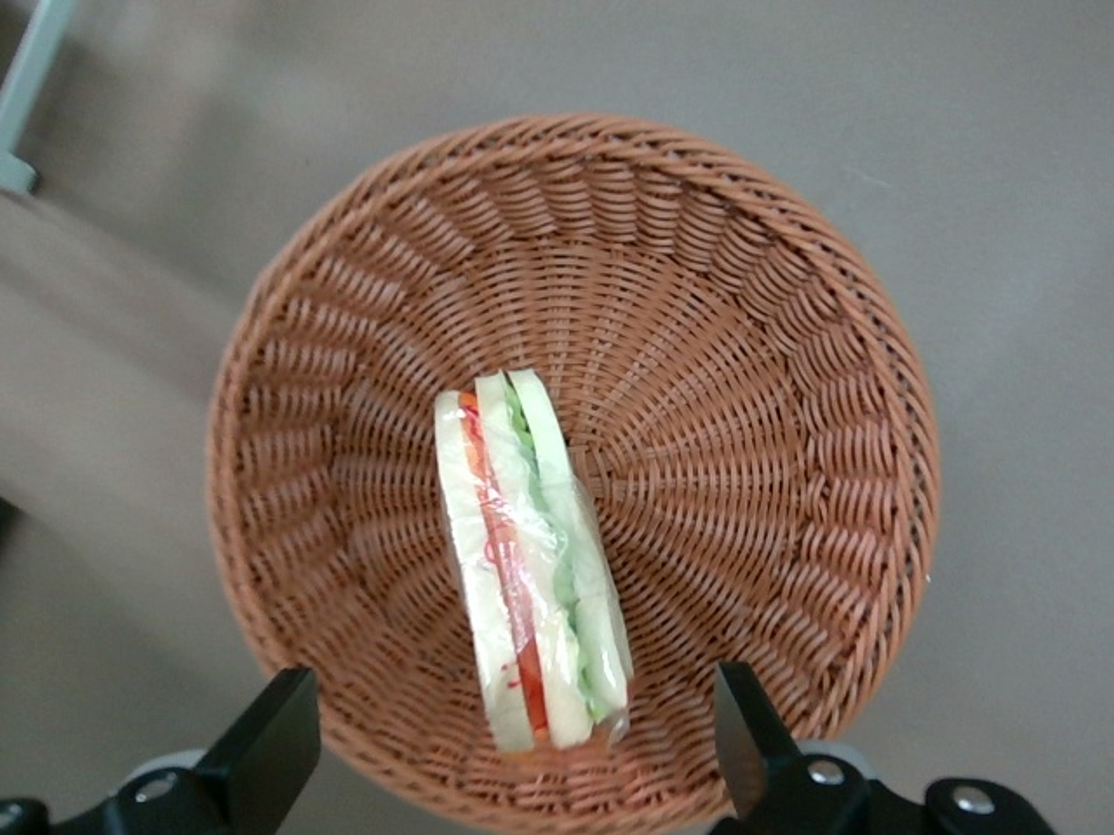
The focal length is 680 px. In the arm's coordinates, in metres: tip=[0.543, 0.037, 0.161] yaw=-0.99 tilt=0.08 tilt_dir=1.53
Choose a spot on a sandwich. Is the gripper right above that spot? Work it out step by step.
Sandwich: pixel (531, 557)
Spot straight below the gripper: (539, 556)
Offset right in the image ≈ -0.003 m
Offset up in the image ≈ -0.001 m
Image right, in the arm's axes = (cos(yaw), sin(yaw)) = (cos(-0.99), sin(-0.99)) = (0.549, -0.836)
Image up, in the arm's axes = (-sin(yaw), cos(yaw)) = (0.836, 0.549)
Move = offset right * image right + offset up * image up = -0.003 * (0.549, -0.836) + (-0.001) * (0.836, 0.549) = (-0.002, 0.002) m
Goal = tip + move = (0.543, 0.037) + (-0.002, 0.002) = (0.541, 0.039) m
Distance to move = sqrt((-0.002)^2 + 0.002^2) = 0.003 m
Lined up (within 0.02 m)? 0.003 < 0.02, so yes
